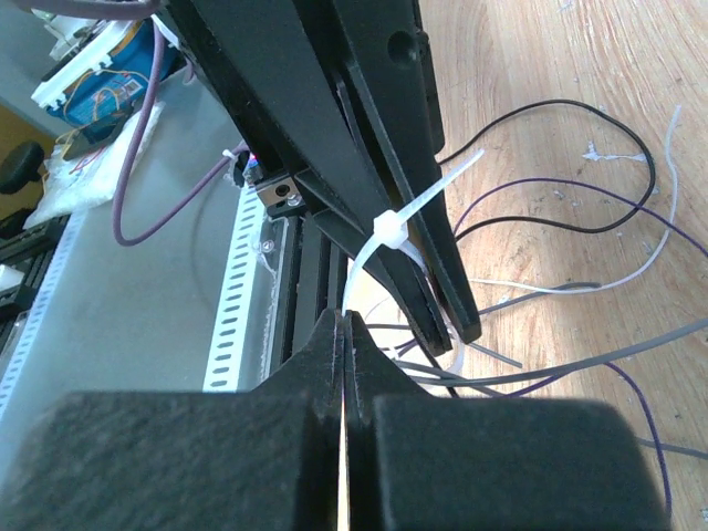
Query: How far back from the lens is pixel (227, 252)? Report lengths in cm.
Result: 42.8
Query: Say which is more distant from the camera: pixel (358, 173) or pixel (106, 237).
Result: pixel (106, 237)
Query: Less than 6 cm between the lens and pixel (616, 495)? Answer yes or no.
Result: yes
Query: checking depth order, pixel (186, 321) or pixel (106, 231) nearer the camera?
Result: pixel (186, 321)
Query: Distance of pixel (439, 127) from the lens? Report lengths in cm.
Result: 17.2
